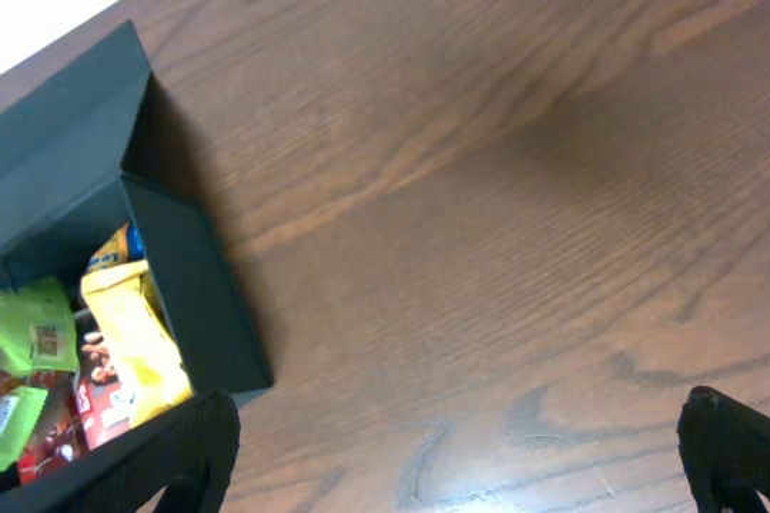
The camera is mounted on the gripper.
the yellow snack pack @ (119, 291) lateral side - left
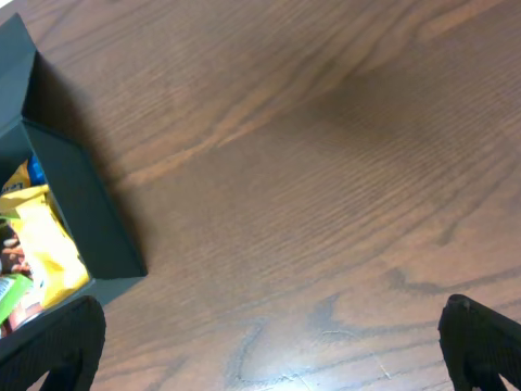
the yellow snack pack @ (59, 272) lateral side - left
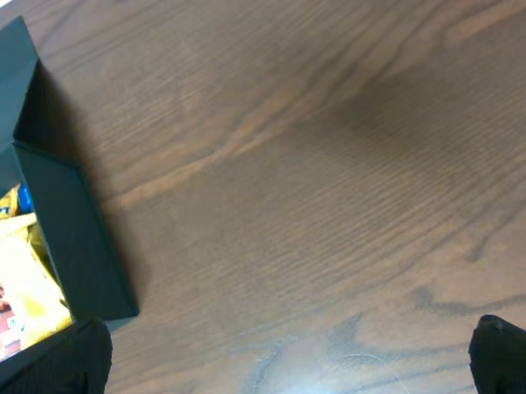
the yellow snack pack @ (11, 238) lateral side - left
